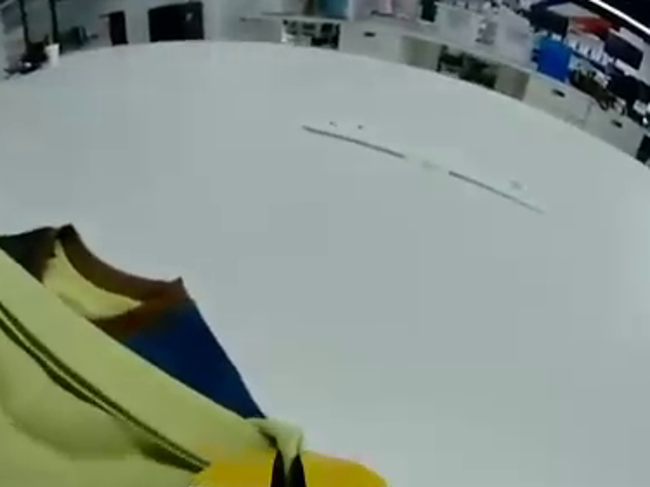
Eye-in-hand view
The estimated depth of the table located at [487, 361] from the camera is 19 cm.
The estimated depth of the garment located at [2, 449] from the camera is 10 cm.
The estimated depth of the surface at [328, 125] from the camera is 44 cm.
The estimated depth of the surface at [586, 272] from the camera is 27 cm.
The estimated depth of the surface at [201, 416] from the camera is 13 cm.
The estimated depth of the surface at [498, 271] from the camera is 26 cm.
